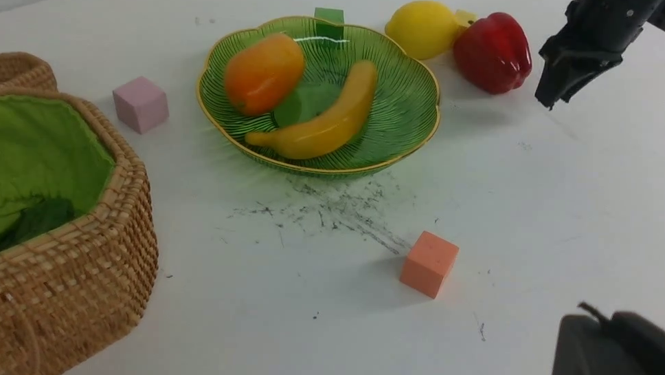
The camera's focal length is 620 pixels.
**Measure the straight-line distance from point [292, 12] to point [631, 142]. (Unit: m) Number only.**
0.454

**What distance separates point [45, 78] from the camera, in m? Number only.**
0.544

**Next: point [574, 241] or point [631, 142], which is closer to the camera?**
point [574, 241]

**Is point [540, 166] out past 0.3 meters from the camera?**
Yes

